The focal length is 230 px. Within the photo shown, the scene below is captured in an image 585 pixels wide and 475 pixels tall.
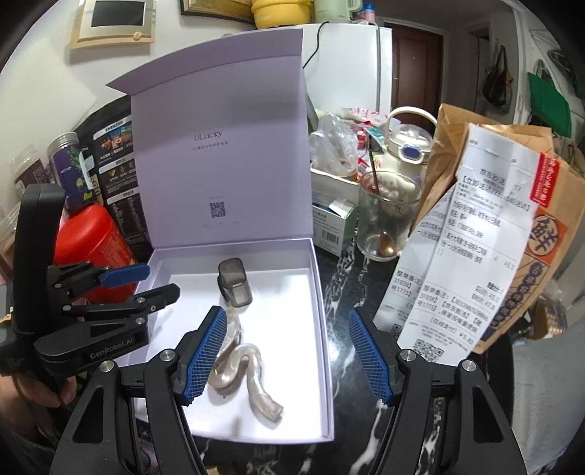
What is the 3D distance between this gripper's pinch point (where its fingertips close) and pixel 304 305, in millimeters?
142

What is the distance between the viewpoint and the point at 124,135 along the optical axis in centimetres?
21.3

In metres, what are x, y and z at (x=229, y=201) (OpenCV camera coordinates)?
(-0.068, -0.056, 0.251)

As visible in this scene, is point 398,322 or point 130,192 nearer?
point 398,322

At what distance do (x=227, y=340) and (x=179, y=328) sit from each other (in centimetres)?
9.1

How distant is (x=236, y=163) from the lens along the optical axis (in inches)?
9.17

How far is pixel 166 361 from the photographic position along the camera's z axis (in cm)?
6.8

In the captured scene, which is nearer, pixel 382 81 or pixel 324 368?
pixel 324 368

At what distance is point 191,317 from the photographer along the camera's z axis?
0.262 m

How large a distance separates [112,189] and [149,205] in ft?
0.251

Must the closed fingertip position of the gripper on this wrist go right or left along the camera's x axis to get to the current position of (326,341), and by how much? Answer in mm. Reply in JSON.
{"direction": "right", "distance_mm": 32}

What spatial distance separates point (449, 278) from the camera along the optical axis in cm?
15.0

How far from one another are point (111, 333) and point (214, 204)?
7.43 inches

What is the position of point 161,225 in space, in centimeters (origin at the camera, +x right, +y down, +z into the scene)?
(-16.8, -3.2, 26.4)

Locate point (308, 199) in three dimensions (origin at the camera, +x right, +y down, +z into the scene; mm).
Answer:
(23, -57, 251)

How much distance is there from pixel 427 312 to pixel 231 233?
230mm

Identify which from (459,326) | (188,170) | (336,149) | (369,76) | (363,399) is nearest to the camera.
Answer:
(459,326)

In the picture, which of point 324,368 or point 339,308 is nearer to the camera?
point 324,368

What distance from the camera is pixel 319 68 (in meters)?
0.610

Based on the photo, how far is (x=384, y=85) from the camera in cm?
59.7

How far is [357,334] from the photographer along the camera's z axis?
10.0 centimetres

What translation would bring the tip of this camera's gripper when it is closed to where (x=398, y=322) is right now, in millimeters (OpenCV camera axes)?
(104, 33, 60)

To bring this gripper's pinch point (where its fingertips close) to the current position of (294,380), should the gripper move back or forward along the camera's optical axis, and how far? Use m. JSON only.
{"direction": "forward", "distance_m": 0.074}

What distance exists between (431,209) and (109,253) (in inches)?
13.13

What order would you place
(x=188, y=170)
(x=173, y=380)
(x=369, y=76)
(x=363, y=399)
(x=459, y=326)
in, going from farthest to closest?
(x=369, y=76) > (x=188, y=170) > (x=363, y=399) > (x=459, y=326) > (x=173, y=380)

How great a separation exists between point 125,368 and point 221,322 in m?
0.054

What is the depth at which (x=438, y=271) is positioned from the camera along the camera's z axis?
0.155 m
